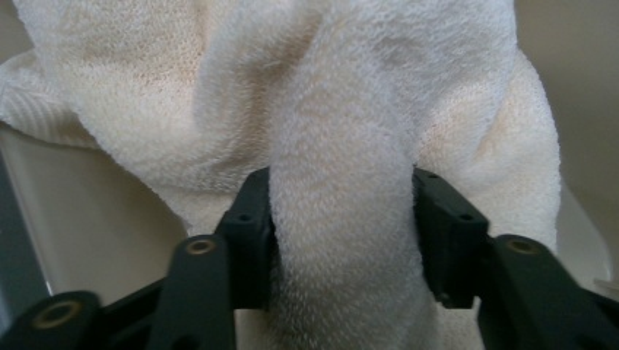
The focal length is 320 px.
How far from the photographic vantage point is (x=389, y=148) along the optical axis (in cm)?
8.0

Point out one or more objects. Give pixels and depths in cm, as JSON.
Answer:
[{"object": "towel", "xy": [343, 219], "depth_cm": 7.7}]

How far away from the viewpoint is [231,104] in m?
0.091

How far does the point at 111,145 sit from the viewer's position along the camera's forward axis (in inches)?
4.01

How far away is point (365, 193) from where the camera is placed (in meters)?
0.077

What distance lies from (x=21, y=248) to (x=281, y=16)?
18.8 cm

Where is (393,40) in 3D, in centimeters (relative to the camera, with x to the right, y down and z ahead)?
(2.1, -3.4, 7.9)

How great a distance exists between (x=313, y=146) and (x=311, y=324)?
0.044 metres

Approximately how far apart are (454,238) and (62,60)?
5.05 inches

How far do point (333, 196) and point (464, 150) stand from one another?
0.048 m

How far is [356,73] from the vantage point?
0.077 m

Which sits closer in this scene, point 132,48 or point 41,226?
point 132,48

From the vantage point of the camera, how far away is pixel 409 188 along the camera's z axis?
84mm

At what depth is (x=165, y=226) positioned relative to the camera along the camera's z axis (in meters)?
0.163

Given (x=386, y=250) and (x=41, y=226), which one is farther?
(x=41, y=226)

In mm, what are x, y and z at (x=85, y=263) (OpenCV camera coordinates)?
(-117, 46, 163)

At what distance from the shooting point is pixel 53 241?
0.544 feet

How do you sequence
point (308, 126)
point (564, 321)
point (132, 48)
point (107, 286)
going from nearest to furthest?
point (564, 321), point (308, 126), point (132, 48), point (107, 286)
